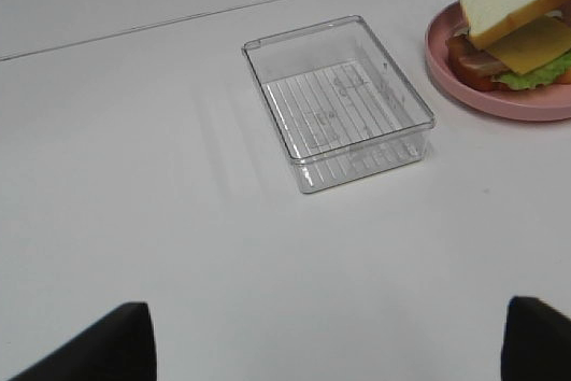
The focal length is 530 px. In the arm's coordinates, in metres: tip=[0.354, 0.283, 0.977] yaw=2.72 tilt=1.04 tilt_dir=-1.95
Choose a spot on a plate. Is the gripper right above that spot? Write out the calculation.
Plate: at (545, 108)
Going straight down, the gripper lands: below the picture
Gap right in the picture ~ 0.191 m
Gap up in the picture ~ 0.324 m
Picture right, in the arm's axes = (cos(yaw), sin(yaw)) = (cos(2.72), sin(2.72)) = (-0.912, 0.409)
Picture up, in the arm's axes = (-sin(yaw), cos(yaw)) = (-0.409, -0.912)
Move = gap right * picture right + gap up * picture up = 0.191 * (-0.912, 0.409) + 0.324 * (-0.409, -0.912) = (-0.307, -0.217) m
New position = tip + move = (0.354, 0.283) + (-0.307, -0.217) = (0.047, 0.066) m
Length of the move = sqrt((-0.307)**2 + (-0.217)**2) = 0.376 m
Lined up (within 0.02 m)? 0.376 >= 0.02, so no
